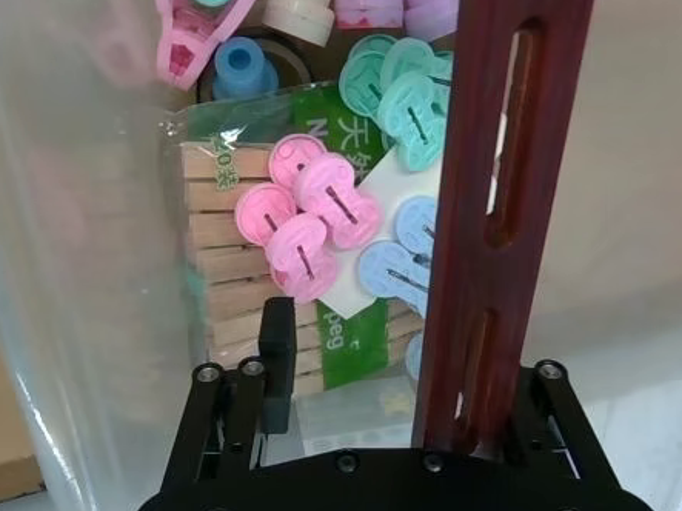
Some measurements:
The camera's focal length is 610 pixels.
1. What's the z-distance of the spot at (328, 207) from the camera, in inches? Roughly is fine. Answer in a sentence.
The camera is 10 inches from the spot at (328, 207).
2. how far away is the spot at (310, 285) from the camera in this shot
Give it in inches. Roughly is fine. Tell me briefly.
Roughly 10 inches.
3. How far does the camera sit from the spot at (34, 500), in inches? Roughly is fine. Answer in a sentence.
It's roughly 14 inches from the lens.
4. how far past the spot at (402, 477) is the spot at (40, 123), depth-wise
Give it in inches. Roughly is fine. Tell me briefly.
Around 5 inches, I think.
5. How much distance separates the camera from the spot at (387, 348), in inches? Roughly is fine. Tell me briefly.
About 12 inches.
